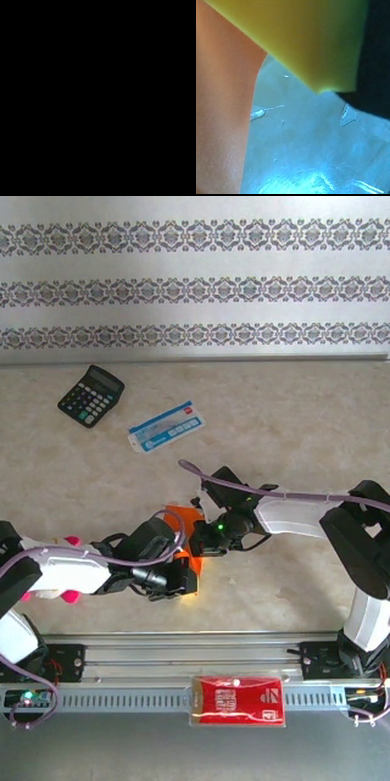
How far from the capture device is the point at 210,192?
0.251ft

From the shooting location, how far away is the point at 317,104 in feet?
0.367

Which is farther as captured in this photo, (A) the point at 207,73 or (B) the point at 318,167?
(B) the point at 318,167

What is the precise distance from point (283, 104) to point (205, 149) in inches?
1.24

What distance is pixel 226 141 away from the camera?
3.01 inches

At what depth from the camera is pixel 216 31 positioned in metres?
0.064

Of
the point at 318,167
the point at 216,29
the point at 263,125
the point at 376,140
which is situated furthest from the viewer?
the point at 376,140

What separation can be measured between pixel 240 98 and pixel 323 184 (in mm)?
79

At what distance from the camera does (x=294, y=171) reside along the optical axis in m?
0.112

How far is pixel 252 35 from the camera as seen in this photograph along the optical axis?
0.158ft

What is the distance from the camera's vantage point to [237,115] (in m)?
0.077

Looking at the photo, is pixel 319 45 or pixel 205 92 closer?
pixel 319 45

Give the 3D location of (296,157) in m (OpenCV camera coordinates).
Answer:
(0.001, 0.023, 0.110)

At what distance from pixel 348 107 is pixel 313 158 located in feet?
0.095

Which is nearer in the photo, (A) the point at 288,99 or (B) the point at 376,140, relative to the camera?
(A) the point at 288,99

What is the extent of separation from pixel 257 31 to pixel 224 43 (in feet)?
0.075

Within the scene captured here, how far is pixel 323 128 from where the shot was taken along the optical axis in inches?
4.77

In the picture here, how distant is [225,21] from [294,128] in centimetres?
4.9

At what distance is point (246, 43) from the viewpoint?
0.073m

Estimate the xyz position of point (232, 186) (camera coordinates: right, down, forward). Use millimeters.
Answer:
(-18, 27, 84)

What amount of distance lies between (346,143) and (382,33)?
4.52 inches

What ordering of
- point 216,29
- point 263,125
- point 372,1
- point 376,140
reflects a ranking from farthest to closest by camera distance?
point 376,140
point 263,125
point 216,29
point 372,1

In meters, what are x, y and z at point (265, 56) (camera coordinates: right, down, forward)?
(-0.007, -0.011, 0.080)
